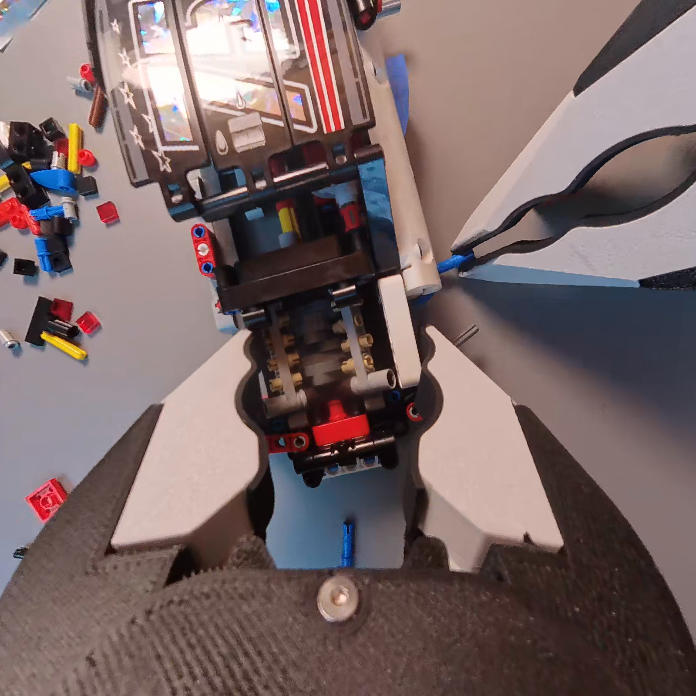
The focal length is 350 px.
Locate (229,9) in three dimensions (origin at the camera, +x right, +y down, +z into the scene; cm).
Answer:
(-3.4, -9.5, 10.1)

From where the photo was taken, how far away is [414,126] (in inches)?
6.68

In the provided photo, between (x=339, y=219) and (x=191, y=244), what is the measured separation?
0.08 m

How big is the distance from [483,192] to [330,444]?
134mm

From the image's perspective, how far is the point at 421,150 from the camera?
0.555 feet

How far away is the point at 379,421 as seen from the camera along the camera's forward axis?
139mm

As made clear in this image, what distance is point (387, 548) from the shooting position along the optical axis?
164 mm

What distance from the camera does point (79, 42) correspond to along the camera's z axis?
0.18 metres

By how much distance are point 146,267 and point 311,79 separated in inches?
4.80

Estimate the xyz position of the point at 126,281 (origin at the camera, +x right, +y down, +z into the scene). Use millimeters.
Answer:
(-111, -33, 174)

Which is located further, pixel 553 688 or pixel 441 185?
pixel 441 185

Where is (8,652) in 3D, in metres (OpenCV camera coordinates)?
(-0.046, 0.042, 0.045)

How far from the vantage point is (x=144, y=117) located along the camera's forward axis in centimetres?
9.9

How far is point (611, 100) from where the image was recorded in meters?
0.10

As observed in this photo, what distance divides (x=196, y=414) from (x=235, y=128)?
8.0cm

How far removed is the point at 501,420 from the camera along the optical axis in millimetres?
87

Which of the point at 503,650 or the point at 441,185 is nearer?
the point at 503,650

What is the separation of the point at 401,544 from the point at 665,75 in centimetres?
18.6

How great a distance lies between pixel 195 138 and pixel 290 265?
0.04 m

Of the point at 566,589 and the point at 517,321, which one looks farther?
the point at 517,321

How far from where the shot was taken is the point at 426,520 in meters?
0.07
